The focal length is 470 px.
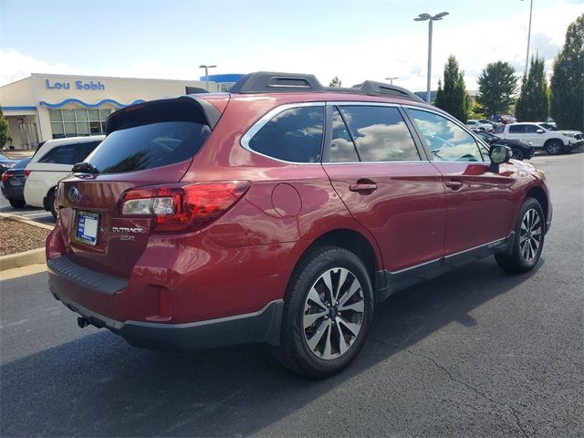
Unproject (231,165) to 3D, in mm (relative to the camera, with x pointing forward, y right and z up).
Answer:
(2701, -345, 304)

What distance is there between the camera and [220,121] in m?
2.80

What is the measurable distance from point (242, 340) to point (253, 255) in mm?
499

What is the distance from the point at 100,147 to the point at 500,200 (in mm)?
3585

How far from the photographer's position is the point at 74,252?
319cm

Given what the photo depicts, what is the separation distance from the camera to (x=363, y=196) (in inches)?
127

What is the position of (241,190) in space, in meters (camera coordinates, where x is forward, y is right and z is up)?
(2.65, -0.28, 0.16)

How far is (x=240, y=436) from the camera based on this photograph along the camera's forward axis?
2557 millimetres

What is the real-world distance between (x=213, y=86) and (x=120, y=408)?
1965 inches

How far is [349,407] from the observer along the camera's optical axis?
2.79 metres

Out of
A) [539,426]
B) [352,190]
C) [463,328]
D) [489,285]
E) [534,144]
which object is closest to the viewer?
[539,426]

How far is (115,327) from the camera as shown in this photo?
264cm

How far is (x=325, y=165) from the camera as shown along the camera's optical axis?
313cm

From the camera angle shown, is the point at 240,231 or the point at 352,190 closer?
the point at 240,231

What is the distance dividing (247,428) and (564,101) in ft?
115

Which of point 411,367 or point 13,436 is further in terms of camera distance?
point 411,367

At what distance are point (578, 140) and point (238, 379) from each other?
28762mm

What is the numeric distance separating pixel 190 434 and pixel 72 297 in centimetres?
115

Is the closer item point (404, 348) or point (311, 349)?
point (311, 349)

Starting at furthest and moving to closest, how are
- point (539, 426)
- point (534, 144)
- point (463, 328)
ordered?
point (534, 144) → point (463, 328) → point (539, 426)

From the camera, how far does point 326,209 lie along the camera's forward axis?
2.96 m

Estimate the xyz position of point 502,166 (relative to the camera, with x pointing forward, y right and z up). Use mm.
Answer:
(4715, 2090, 521)

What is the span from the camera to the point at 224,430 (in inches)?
103
